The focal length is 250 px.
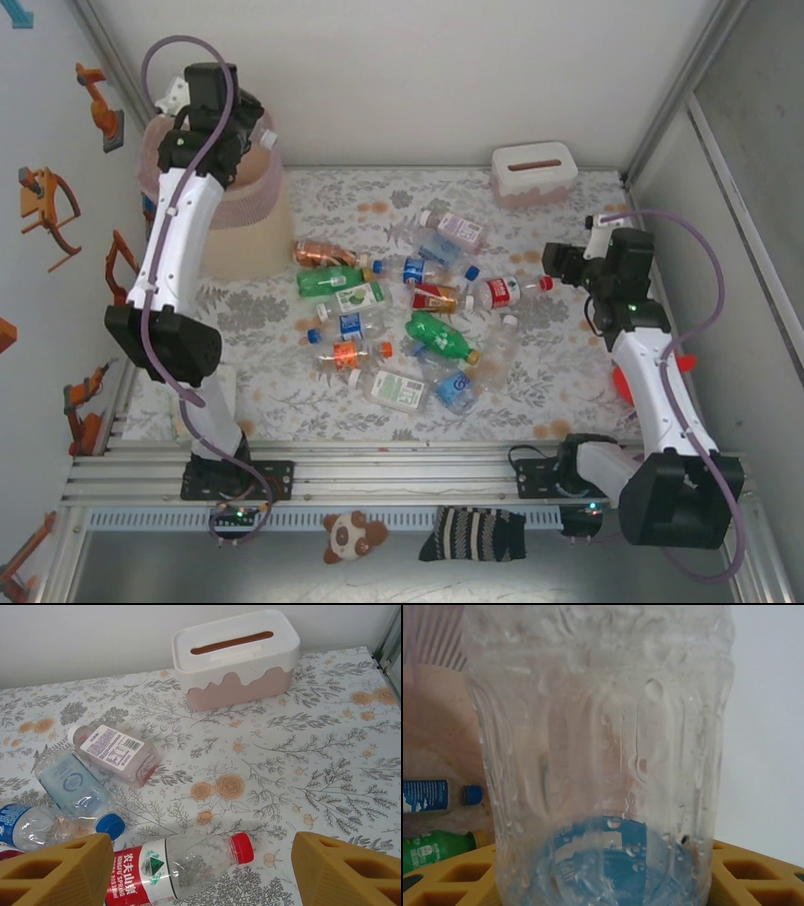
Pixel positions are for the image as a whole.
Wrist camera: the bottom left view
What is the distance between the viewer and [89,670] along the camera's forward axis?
0.574 metres

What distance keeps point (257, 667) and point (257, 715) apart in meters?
0.078

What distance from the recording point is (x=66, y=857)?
0.235 ft

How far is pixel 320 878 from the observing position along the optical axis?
7.3 centimetres

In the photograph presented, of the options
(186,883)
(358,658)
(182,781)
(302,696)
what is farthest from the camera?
(358,658)

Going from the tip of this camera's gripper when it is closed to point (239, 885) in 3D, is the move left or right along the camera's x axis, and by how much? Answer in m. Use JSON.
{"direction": "right", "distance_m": 0.042}

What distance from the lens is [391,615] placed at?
1.497 ft

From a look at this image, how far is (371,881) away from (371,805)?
292 mm

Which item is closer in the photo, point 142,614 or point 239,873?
point 239,873

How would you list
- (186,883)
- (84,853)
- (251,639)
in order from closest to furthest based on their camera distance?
(84,853) → (186,883) → (251,639)

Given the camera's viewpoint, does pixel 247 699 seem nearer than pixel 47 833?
No

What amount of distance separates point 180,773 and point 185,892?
6.40 inches

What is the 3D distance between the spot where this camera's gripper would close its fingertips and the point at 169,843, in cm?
17.7

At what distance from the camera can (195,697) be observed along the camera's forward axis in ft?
1.304

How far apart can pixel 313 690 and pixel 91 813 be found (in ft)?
1.284

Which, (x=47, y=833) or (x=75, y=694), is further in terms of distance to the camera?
(x=75, y=694)

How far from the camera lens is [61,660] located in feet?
1.821

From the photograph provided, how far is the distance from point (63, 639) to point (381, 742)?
0.610 metres

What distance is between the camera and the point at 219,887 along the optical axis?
0.278m

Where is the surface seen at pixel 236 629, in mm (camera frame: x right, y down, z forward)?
(58, -206, 401)

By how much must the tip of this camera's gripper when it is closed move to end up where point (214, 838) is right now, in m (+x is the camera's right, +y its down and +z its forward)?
(0.015, 0.067, 0.204)

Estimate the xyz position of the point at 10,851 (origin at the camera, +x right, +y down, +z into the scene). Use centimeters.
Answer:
(-23.1, 11.7, 29.6)

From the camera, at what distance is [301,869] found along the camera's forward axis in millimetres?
87

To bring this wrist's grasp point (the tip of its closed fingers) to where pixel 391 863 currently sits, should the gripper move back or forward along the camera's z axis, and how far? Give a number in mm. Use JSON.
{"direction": "back", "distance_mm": 26}

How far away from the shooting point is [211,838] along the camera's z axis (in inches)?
11.67

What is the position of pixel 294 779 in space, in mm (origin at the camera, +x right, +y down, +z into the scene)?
(126, 33, 333)

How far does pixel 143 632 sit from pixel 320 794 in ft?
1.455
